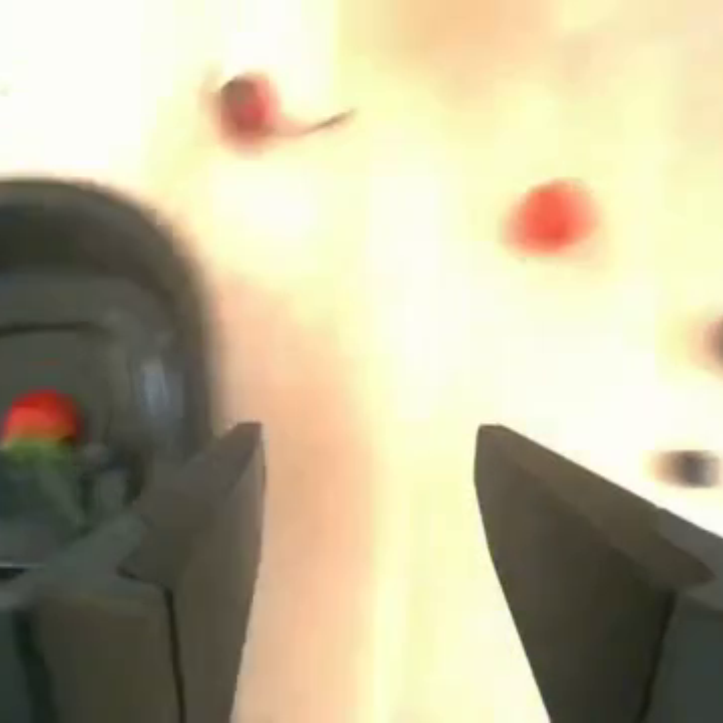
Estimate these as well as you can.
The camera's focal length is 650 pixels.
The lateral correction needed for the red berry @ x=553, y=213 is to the right.
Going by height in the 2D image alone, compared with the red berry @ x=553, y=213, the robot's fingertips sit lower.
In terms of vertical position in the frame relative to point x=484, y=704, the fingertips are further up.
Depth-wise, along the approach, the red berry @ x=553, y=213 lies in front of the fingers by 6 in.
